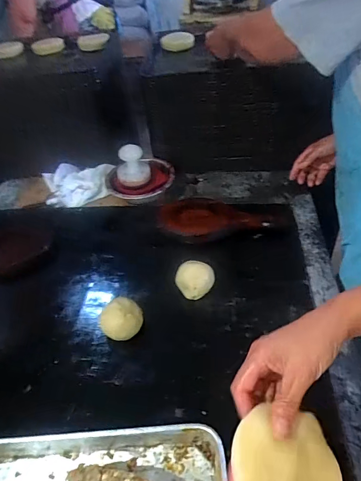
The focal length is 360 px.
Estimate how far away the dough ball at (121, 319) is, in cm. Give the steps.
Endpoints: (98, 319), (143, 319)
Physical size: about 8.0 cm
Size in pixels = 143 - 98 = 45 px
Distance = focal length * physical size / size in pixels = 360 * 8.0 / 45 = 64.0 cm
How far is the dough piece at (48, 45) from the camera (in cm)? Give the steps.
Endpoints: (31, 49), (64, 42)
Physical size: about 10.5 cm
Size in pixels = sqrt((64 - 31)^2 + (49 - 42)^2) = 34 px
Distance = focal length * physical size / size in pixels = 360 * 10.5 / 34 = 111.2 cm
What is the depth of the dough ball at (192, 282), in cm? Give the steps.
Endpoints: (174, 280), (215, 280)
Physical size: about 7.9 cm
Size in pixels = 215 - 174 = 41 px
Distance = focal length * physical size / size in pixels = 360 * 7.9 / 41 = 69.4 cm
